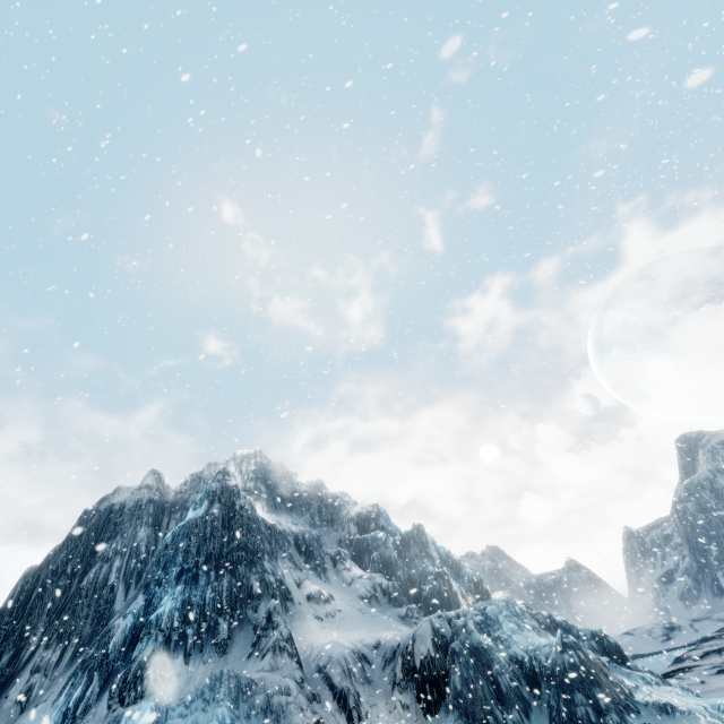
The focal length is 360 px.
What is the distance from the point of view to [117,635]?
64.6 ft

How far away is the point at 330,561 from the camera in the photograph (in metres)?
31.7

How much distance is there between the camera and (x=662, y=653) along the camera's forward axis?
42375 millimetres

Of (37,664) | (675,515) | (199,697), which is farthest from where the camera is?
(675,515)

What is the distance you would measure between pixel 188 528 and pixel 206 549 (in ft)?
7.15

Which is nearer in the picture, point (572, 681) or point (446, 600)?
point (572, 681)

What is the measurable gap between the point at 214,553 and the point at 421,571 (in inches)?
708

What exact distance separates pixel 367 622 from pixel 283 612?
17.3 ft

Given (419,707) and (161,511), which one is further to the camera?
(161,511)

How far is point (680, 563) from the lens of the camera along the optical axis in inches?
3078

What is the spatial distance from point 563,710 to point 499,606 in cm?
483

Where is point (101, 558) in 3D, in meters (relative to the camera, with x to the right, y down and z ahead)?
(-21.38, 16.10, 29.69)

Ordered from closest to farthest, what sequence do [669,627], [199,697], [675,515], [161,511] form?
[199,697] < [161,511] < [669,627] < [675,515]

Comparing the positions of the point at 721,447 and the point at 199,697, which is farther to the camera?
the point at 721,447

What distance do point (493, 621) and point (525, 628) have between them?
1.29m

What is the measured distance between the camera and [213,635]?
19500 millimetres

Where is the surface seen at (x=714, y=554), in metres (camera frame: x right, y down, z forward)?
(64.67, 35.40, 66.44)

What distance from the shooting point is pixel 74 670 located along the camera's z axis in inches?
830

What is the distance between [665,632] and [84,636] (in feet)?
217

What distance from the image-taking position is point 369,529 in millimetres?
37312

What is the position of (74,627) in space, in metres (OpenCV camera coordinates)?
(-20.11, 18.53, 25.28)

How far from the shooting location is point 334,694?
45.6 ft

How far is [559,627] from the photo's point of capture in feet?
55.2
